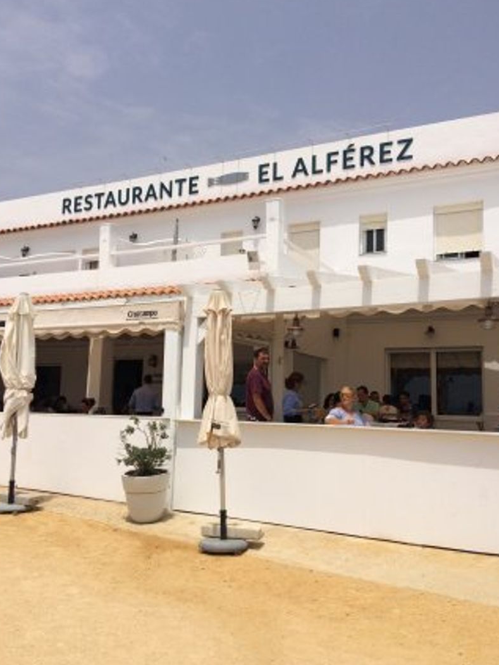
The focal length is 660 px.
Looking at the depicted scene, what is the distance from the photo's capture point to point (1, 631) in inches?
221

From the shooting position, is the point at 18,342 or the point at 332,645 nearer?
the point at 332,645

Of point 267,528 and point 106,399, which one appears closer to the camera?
point 267,528

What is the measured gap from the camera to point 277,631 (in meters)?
5.81

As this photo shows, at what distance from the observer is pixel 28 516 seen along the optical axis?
10297 millimetres

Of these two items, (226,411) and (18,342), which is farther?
(18,342)

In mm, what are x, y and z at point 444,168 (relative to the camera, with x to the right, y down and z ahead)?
(4493, -3775, 15299)

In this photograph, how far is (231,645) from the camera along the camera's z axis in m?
5.43

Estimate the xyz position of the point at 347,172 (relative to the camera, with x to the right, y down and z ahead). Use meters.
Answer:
(2.59, -4.23, 17.60)

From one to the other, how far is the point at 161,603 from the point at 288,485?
345 cm

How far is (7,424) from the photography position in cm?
1093

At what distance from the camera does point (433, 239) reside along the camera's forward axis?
1555 cm

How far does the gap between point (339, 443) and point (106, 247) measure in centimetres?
909

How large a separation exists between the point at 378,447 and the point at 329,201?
939 centimetres

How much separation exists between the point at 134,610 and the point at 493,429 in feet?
33.6

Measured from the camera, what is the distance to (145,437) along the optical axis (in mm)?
10716

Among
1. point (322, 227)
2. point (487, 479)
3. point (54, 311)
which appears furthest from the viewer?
point (322, 227)

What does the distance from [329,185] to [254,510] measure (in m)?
9.52

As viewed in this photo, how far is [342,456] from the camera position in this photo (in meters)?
9.23

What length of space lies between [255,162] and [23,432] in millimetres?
11202

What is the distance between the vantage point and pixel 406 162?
1680cm

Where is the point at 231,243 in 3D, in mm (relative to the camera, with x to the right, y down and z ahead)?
(-505, -2446, 18290)

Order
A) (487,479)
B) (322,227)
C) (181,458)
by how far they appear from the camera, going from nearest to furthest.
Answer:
(487,479) → (181,458) → (322,227)
